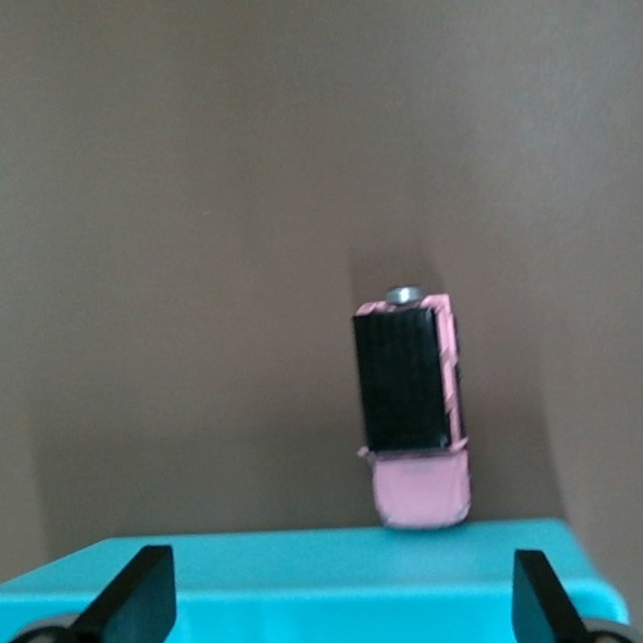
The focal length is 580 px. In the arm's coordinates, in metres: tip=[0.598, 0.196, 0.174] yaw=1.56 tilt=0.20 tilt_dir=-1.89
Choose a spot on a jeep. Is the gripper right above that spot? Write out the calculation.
Jeep: pixel (413, 402)
Going straight down, the gripper lands at: (412, 456)
Gap right in the picture ≈ 0.002 m
Gap up in the picture ≈ 0.029 m
Picture right, in the arm's axes = (cos(yaw), sin(yaw)) = (cos(1.56), sin(1.56)) = (0.011, 1.000)
Picture up, in the arm's axes = (-sin(yaw), cos(yaw)) = (-1.000, 0.011)
Move = gap right * picture right + gap up * picture up = 0.002 * (0.011, 1.000) + 0.029 * (-1.000, 0.011) = (-0.029, 0.002) m
New position = tip + move = (0.598, 0.196) + (-0.029, 0.002) = (0.569, 0.198) m
Distance to move = sqrt((-0.029)^2 + 0.002^2) = 0.029 m
Lined up (within 0.02 m)? 0.029 >= 0.02, so no
